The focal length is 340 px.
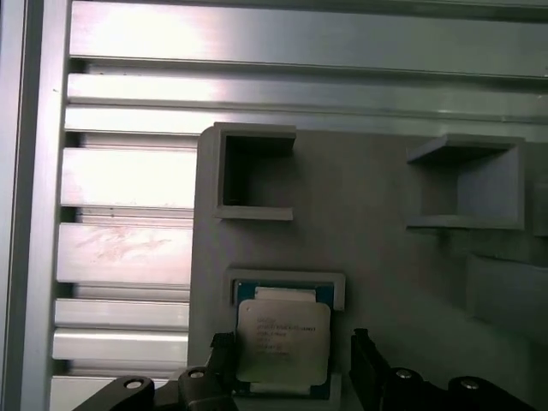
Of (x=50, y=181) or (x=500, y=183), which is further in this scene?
(x=50, y=181)

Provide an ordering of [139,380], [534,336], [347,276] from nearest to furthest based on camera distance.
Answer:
1. [139,380]
2. [534,336]
3. [347,276]

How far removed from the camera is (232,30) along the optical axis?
0.182m

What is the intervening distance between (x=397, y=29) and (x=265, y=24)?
7.2 cm

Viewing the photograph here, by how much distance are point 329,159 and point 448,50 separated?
3.62 inches

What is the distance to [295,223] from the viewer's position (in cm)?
17.3

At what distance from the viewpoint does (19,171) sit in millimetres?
178

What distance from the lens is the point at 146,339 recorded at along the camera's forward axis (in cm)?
17.7

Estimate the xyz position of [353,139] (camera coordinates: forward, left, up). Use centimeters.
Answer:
(17.5, -4.2, 3.6)

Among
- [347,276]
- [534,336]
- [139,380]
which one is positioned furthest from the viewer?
[347,276]

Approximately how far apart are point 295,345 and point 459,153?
11.3 centimetres

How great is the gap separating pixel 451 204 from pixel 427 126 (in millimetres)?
44

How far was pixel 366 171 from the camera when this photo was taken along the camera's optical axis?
0.174m

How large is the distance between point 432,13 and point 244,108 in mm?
117

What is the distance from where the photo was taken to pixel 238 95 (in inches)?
7.17

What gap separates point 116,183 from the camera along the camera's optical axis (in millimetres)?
179

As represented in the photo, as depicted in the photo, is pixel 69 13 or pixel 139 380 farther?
pixel 69 13

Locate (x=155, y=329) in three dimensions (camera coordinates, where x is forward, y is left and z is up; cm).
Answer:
(17.7, 6.1, -6.3)

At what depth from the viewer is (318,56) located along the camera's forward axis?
18.3cm

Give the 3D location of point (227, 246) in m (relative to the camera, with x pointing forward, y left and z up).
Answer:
(0.171, 0.023, -0.019)

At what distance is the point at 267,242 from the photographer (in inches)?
6.77

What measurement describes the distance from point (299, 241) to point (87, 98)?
5.36 inches

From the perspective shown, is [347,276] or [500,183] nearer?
[500,183]
